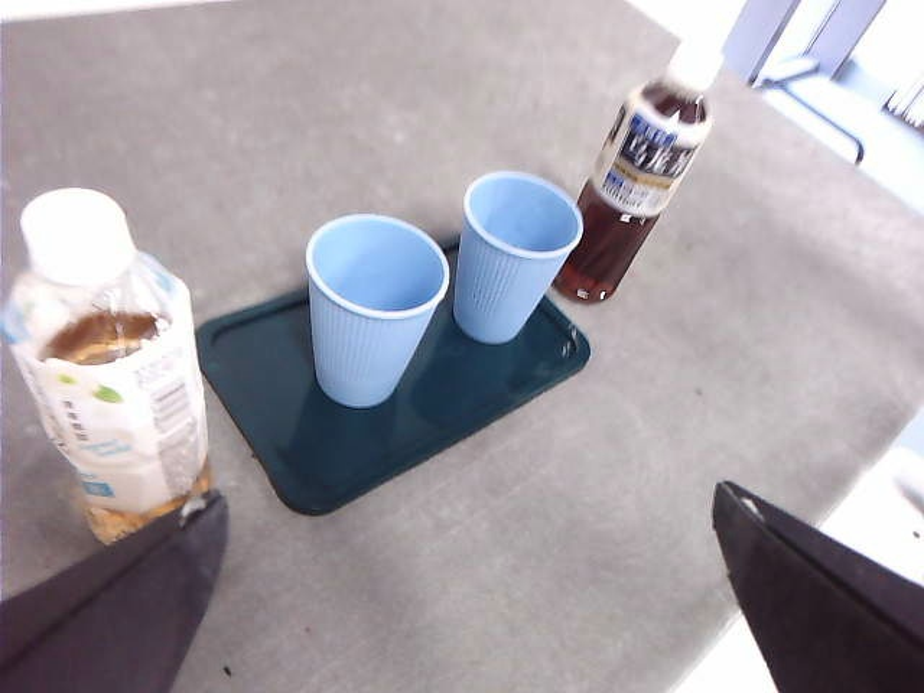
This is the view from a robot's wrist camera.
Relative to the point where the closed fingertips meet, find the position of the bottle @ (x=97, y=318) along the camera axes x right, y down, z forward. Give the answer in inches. (-5.5, -1.6, 4.8)
